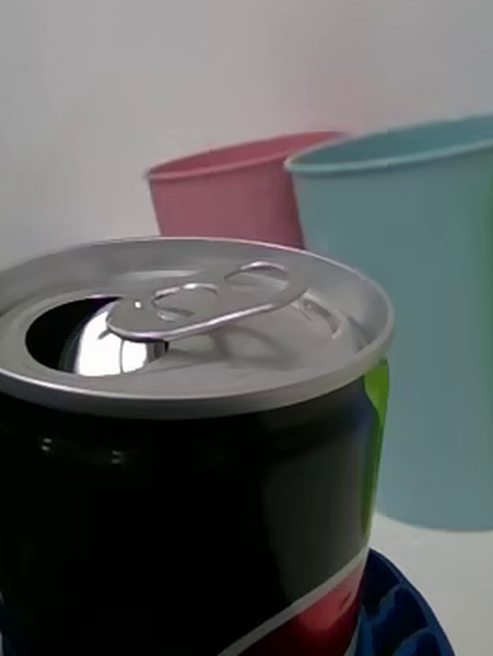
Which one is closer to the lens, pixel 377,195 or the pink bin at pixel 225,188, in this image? pixel 377,195
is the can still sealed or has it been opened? Opened
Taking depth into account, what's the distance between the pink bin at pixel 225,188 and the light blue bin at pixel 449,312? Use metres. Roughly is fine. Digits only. 0.18
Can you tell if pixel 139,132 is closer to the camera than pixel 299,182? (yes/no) no
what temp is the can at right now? Can't tell from the photo.
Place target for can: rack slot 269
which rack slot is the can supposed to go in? The can goes in rack slot 269.
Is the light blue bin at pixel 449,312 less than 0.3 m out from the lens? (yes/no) no
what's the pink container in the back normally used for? It looks like a bin, normally used for holding trash or other loose items.
